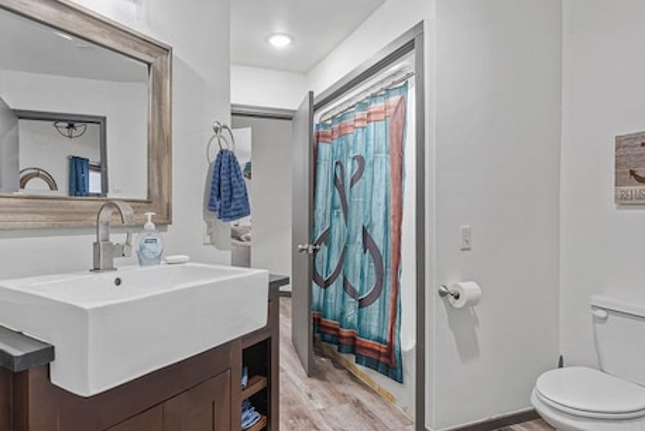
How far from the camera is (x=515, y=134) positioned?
7.47 feet

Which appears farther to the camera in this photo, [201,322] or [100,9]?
[100,9]

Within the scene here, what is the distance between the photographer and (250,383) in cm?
152

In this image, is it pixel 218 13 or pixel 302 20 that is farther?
pixel 302 20

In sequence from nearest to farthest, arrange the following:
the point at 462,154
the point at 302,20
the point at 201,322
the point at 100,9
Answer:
the point at 201,322 → the point at 100,9 → the point at 462,154 → the point at 302,20

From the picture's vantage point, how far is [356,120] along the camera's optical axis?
114 inches

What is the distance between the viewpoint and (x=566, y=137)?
7.88 ft

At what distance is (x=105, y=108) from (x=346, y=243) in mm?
1938

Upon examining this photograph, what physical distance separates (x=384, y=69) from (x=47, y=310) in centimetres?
225

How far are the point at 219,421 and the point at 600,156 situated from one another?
2.22 meters

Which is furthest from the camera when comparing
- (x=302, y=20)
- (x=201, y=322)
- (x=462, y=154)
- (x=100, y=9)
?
(x=302, y=20)

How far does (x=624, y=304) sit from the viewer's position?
200 centimetres

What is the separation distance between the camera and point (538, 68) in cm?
234

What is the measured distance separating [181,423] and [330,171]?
2.34 meters

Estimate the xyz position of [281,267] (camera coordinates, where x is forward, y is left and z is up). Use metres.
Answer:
(5.31, 0.55, -0.67)

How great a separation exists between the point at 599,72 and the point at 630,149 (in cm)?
44

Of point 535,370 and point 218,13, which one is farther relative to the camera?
point 535,370

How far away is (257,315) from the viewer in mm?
1142

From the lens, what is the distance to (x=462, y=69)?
210 centimetres

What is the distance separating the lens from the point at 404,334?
8.09ft

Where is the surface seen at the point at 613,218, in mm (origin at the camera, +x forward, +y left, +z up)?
(2194, -1443, -12)

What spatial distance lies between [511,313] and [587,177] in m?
0.82

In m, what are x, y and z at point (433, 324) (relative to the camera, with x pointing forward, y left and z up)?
(2.06, -0.53, -0.53)
